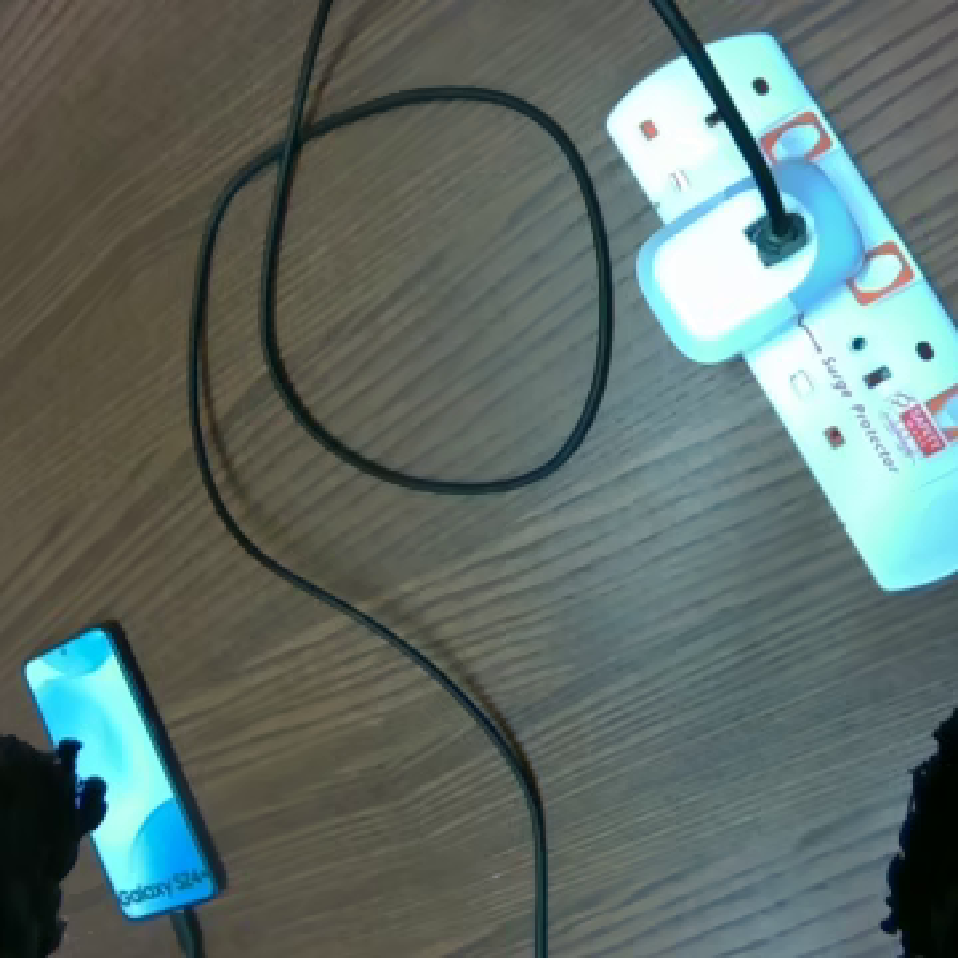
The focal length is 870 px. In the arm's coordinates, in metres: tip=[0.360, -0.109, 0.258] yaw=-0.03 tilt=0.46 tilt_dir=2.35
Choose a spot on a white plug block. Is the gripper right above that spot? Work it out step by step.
White plug block: at (927, 469)
Going straight down, the gripper lands at: (730, 491)
Offset right in the image ≈ 0.068 m
Offset up in the image ≈ 0.015 m
Image right, in the arm's axes = (cos(yaw), sin(yaw)) = (cos(-0.03), sin(-0.03)) = (1.000, -0.030)
Image up, in the arm's axes = (-sin(yaw), cos(yaw)) = (0.030, 1.000)
Move = offset right × image right + offset up × image up = 0.068 × (1.000, -0.030) + 0.015 × (0.030, 1.000) = (0.068, 0.013) m
New position = tip + move = (0.360, -0.109) + (0.068, 0.013) = (0.428, -0.096) m
Length of the move = √(0.068² + 0.013²) = 0.069 m
Lined up (within 0.02 m)? 0.069 ≥ 0.02, so no
